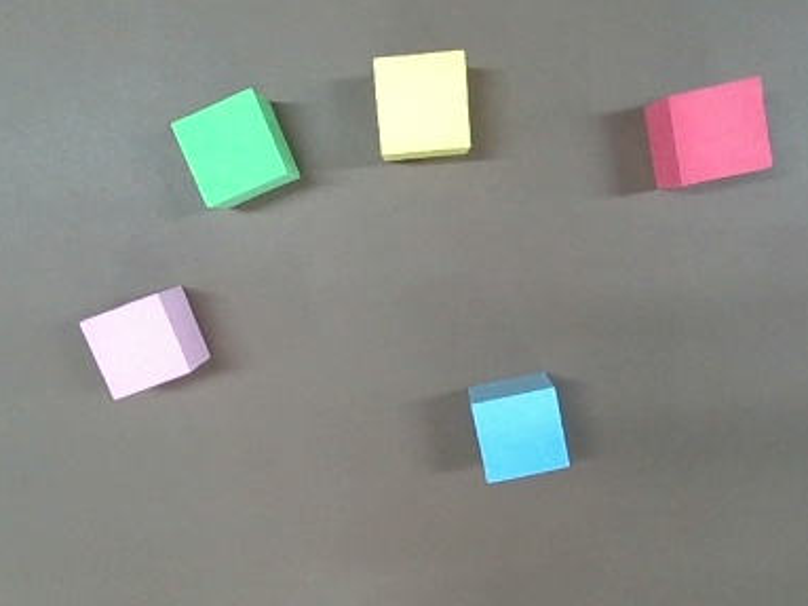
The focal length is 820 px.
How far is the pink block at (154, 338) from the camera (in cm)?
58.6
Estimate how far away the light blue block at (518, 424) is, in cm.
59.6
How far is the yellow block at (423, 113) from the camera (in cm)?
52.8
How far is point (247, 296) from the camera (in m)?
0.63
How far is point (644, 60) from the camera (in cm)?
58.7
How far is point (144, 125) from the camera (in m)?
0.60
